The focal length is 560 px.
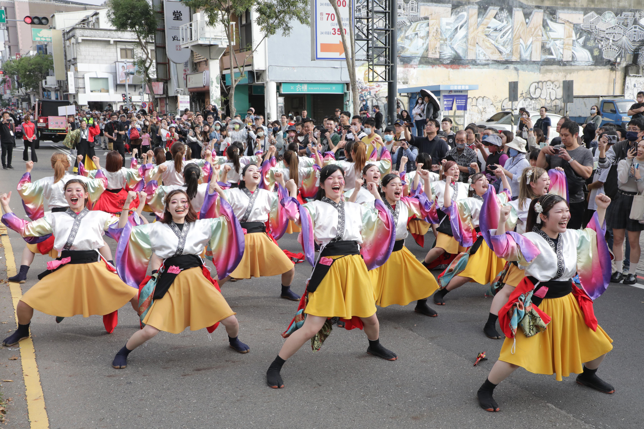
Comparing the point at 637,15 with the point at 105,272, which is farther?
the point at 637,15

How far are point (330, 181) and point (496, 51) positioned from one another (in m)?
27.9

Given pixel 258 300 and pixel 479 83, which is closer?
pixel 258 300

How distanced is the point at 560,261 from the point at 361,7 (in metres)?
21.4

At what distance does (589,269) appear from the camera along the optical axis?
12.6 ft

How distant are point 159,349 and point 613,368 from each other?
3.66 meters

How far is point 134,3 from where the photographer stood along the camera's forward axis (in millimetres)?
32125

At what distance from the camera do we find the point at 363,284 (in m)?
4.11

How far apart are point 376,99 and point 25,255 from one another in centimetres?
2167

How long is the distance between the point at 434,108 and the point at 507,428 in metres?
10.7

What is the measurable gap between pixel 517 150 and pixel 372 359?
437 centimetres

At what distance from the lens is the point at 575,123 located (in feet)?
21.2

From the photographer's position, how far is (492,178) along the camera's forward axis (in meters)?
7.67

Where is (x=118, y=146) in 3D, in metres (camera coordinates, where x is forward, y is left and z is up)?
(20.28, 7.36, 2.46)

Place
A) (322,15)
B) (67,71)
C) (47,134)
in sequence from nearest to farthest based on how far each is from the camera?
(322,15)
(47,134)
(67,71)

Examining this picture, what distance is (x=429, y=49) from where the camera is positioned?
2802 centimetres

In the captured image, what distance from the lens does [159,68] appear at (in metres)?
41.1

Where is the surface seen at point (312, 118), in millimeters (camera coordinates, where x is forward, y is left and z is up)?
(19469, 337, 3324)

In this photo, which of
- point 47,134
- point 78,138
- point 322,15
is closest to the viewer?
point 78,138

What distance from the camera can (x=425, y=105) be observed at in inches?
543

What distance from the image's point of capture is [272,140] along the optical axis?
10.3m

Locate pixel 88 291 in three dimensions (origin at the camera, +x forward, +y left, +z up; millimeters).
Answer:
(4691, 1955, -640)

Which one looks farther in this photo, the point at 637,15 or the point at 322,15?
the point at 637,15
